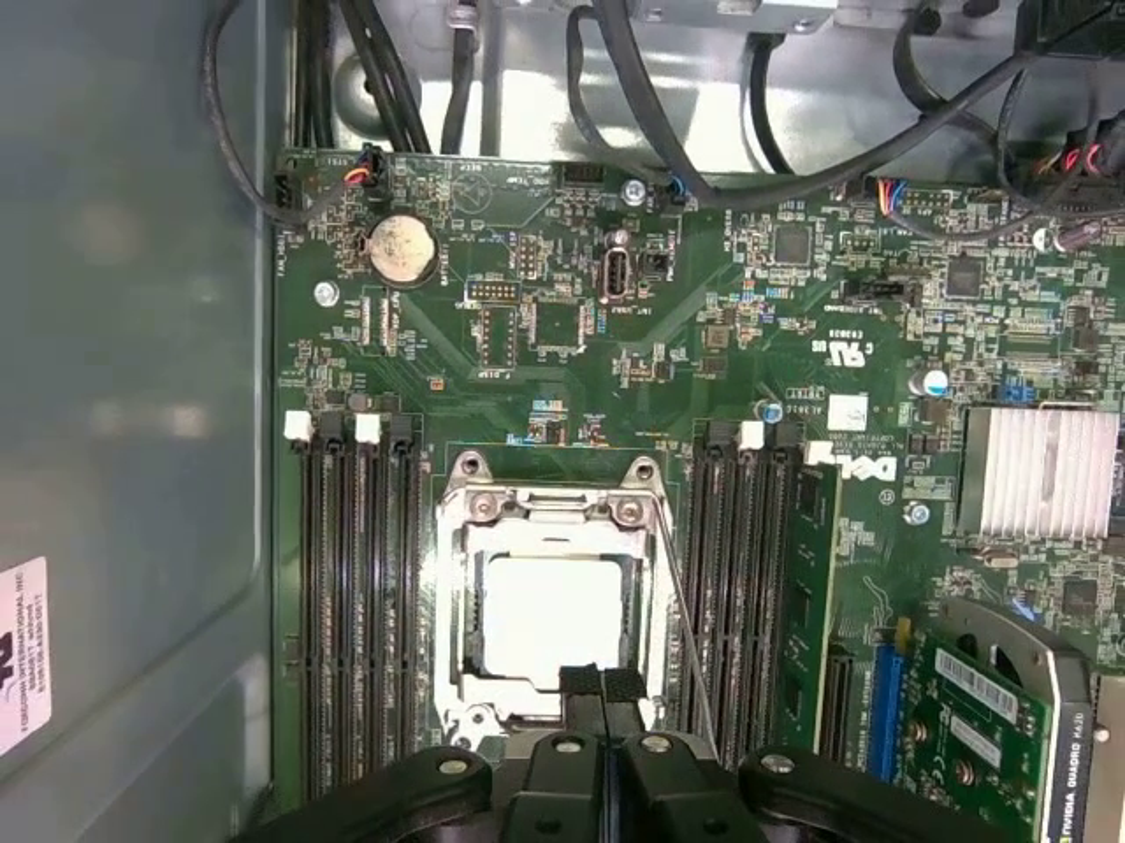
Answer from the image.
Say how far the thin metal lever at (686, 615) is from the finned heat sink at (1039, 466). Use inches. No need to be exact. Roughly 5 inches in a straight line.
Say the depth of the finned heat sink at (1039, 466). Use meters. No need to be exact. That's 0.22 meters.
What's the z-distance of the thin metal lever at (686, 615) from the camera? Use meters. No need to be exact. It's 0.23 meters away.
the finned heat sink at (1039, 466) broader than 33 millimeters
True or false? True.
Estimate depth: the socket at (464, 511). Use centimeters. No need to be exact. The camera is 22 centimeters from the socket at (464, 511).
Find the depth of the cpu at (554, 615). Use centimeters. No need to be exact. The camera is 22 centimeters from the cpu at (554, 615).
